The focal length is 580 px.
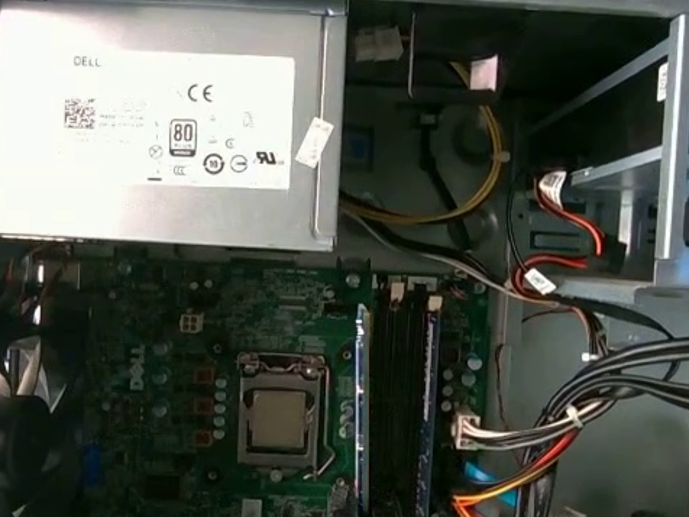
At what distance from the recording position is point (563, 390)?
0.289 metres

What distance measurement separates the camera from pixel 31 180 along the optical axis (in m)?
0.185

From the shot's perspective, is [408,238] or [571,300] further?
[408,238]

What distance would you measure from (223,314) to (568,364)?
0.210 m

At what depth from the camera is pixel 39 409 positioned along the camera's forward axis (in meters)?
0.237

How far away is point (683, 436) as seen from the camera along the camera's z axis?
359 millimetres

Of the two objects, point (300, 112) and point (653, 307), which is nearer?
point (300, 112)

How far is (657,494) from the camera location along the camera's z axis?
35.7 centimetres

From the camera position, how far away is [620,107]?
23.2 cm

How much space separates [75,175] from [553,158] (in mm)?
208

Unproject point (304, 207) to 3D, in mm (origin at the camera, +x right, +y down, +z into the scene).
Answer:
(-13, -16, 188)

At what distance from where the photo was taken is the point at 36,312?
0.278 metres

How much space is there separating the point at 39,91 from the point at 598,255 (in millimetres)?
232

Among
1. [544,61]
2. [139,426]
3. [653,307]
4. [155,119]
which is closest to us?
[155,119]

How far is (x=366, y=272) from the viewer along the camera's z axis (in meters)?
0.332

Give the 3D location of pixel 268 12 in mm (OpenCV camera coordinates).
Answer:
(-25, -79, 187)

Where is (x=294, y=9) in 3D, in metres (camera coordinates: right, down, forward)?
(-0.016, -0.080, 0.187)

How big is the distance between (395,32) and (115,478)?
28.5 cm

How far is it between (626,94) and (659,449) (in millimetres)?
242

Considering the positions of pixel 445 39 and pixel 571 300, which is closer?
pixel 445 39

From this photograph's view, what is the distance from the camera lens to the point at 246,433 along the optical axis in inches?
12.72

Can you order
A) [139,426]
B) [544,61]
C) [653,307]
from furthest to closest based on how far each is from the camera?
[139,426] > [653,307] > [544,61]

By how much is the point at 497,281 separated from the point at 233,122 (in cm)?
19.2
